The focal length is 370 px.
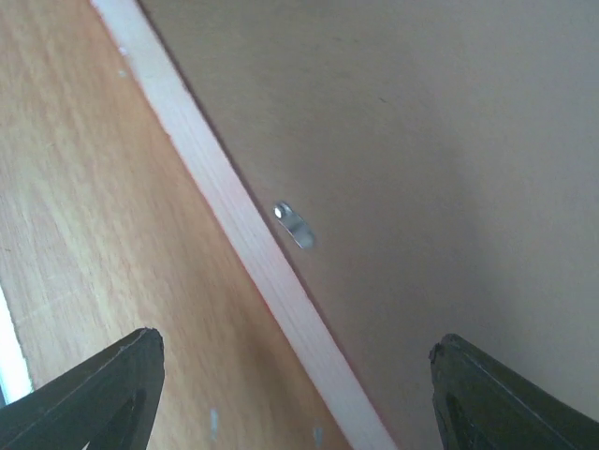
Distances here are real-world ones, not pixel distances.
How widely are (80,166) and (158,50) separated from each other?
5.9cm

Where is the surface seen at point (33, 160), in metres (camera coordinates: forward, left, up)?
(0.147, 0.106, 0.025)

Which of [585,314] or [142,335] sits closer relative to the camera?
[142,335]

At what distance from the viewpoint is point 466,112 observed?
0.198 meters

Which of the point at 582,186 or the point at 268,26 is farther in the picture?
the point at 582,186

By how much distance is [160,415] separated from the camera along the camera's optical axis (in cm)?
14.5

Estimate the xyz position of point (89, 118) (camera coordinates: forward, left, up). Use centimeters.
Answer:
(15.4, 8.8, 4.4)

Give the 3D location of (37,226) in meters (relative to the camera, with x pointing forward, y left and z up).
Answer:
(0.144, 0.102, -0.002)

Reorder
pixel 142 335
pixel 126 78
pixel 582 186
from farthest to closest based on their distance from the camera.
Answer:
pixel 582 186, pixel 126 78, pixel 142 335

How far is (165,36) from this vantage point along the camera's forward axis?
16.2cm

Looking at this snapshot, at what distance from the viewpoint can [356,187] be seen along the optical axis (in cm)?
17.7

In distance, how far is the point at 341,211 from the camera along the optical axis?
0.174 metres

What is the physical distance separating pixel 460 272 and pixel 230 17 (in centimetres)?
16.7

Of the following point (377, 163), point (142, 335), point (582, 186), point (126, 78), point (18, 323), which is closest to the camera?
point (142, 335)

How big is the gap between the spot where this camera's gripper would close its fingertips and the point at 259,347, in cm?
6.8

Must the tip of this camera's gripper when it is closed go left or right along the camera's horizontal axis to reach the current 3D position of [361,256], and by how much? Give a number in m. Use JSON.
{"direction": "right", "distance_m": 0.030}

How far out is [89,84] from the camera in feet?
0.511

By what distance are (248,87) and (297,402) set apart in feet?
0.467

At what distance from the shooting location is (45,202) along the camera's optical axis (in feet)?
0.478

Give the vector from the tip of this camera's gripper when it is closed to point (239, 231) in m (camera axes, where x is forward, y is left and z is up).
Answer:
(0.063, 0.025, 0.030)

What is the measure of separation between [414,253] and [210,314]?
0.329ft

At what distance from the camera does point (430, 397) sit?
17.3cm

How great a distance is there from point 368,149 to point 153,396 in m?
0.139

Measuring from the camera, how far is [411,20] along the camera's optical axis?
0.644 ft

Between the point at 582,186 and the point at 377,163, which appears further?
the point at 582,186

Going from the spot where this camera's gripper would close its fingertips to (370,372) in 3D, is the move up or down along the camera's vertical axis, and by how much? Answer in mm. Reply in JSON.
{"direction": "down", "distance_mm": 34}

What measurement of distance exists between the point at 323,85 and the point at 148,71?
0.079 meters
